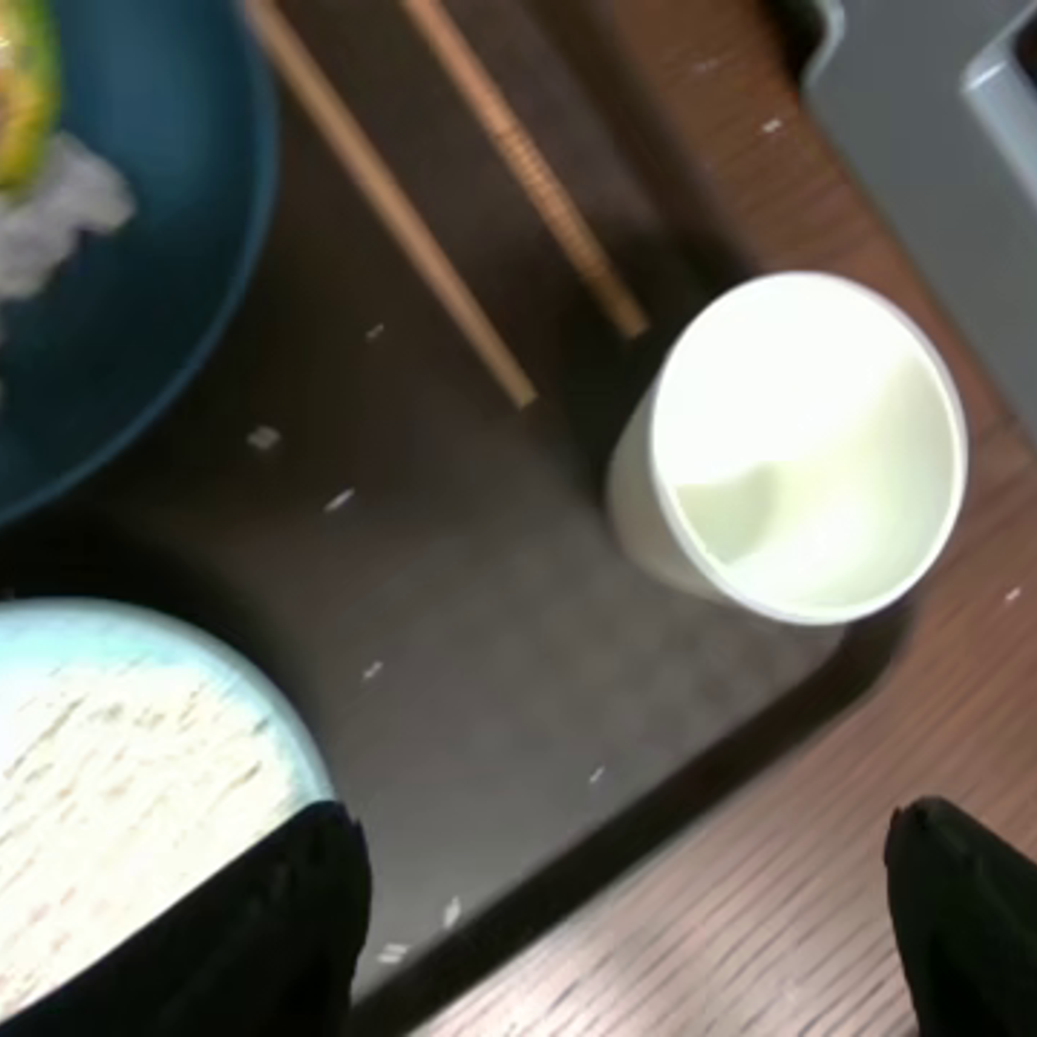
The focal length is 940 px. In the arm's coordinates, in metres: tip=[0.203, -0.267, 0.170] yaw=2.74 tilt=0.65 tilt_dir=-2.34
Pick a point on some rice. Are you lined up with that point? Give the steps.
Rice: at (90, 782)
Spot straight below the gripper: (450, 724)
Gap right in the image: about -0.089 m
Gap up in the image: about -0.013 m
Image right, in the arm's axes = (cos(yaw), sin(yaw)) = (cos(2.74), sin(2.74)) = (-0.920, 0.391)
Image up, in the arm's axes = (-sin(yaw), cos(yaw)) = (-0.391, -0.920)
Move = gap right * image right + gap up * image up = -0.089 * (-0.920, 0.391) + (-0.013) * (-0.391, -0.920) = (0.087, -0.023) m
New position = tip + move = (0.203, -0.267) + (0.087, -0.023) = (0.290, -0.290) m
Length of the move = sqrt(0.087^2 + (-0.023)^2) = 0.090 m
Lined up (within 0.02 m)? 0.090 >= 0.02, so no
